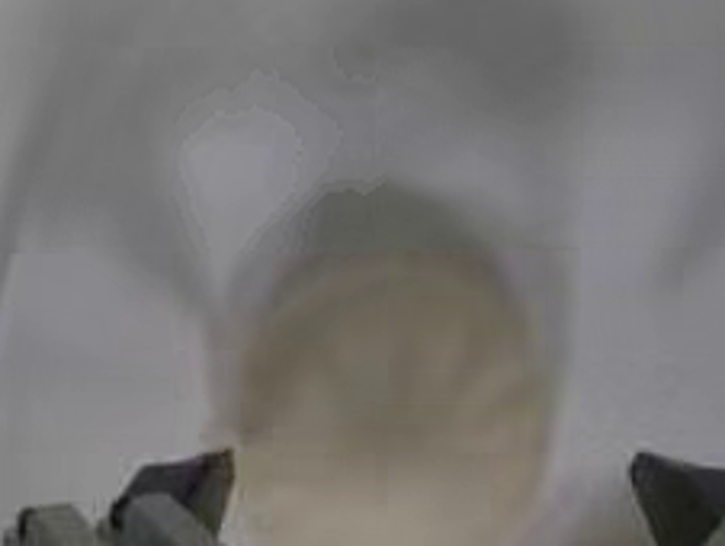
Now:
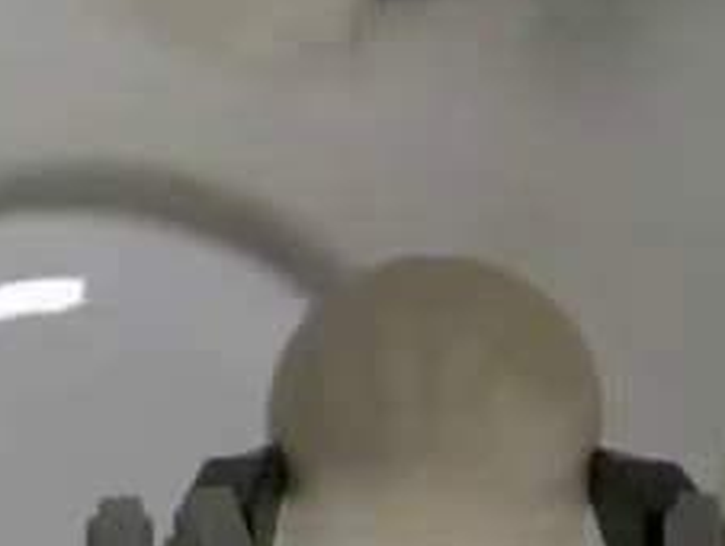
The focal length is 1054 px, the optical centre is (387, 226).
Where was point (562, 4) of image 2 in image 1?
out of view
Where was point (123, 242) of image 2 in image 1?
out of view
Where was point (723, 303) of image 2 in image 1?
out of view
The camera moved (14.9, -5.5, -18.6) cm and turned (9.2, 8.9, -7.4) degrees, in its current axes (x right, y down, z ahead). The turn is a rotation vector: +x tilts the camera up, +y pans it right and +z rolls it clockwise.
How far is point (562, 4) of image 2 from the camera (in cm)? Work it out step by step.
Same point in image 1: out of view, so can't triangulate
Depth ≈ 51.9 cm
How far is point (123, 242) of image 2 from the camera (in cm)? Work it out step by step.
Same point in image 1: out of view, so can't triangulate
Depth ≈ 46.0 cm
